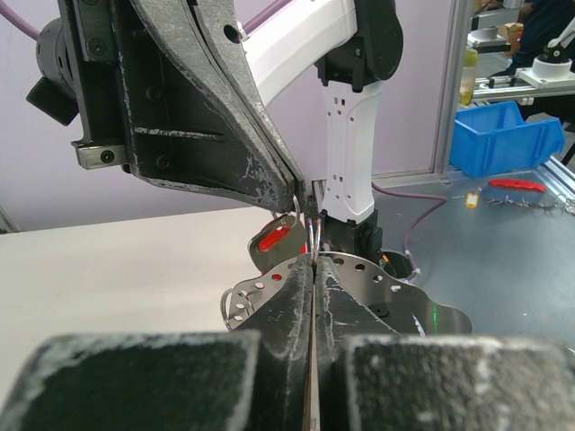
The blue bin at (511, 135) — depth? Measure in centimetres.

79.4 centimetres or so.

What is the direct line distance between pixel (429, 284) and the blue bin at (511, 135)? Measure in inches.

roughly 16.4 inches

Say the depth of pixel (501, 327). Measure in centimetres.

Around 54.3 centimetres.

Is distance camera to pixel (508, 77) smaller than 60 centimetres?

no

